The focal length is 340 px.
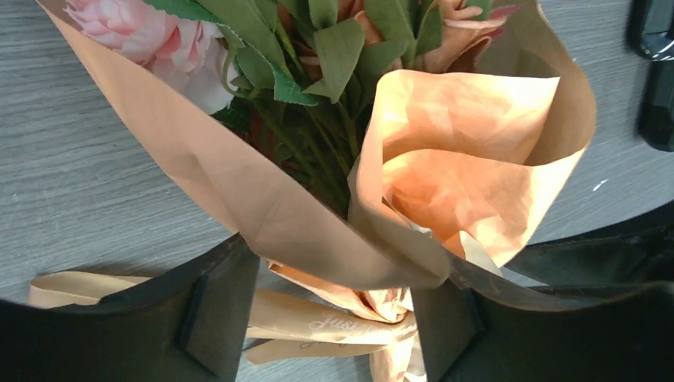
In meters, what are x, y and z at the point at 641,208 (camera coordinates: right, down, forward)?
(0.409, 0.023, 0.455)

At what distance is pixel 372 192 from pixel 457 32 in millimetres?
65

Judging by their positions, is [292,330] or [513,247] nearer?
[513,247]

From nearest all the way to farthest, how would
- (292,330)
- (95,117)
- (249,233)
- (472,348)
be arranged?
(472,348) < (249,233) < (95,117) < (292,330)

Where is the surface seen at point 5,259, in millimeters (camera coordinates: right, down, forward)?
(-145, 30, 148)

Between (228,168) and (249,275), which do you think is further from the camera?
(249,275)

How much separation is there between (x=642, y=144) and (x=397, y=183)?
43.5cm

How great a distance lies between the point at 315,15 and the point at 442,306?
0.096 m

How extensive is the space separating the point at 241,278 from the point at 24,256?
0.372 ft

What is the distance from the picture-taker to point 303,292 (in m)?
0.228

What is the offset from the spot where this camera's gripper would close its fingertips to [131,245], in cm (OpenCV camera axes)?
(-10.0, 0.9, 2.1)

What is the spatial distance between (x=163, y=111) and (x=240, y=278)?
57 millimetres

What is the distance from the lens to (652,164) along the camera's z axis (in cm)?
42.9

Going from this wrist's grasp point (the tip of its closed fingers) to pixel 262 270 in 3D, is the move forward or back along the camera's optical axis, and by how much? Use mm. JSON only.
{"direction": "forward", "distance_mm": 61}

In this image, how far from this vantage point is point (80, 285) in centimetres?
15.9

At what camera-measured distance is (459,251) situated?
0.403 ft

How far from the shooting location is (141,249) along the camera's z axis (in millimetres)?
173

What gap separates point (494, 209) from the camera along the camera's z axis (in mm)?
122

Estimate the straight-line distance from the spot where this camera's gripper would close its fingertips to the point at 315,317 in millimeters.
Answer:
62

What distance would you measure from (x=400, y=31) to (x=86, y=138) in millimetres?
138

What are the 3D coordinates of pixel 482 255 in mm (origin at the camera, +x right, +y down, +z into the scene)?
(53, 23, 125)

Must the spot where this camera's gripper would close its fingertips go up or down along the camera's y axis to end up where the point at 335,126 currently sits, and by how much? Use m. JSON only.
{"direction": "up", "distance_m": 0.041}

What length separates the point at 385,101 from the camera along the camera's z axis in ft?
0.364

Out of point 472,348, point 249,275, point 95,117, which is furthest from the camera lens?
point 95,117

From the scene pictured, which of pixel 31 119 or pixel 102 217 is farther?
pixel 102 217

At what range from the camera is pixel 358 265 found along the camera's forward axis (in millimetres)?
95

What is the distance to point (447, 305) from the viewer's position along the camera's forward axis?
0.088 metres
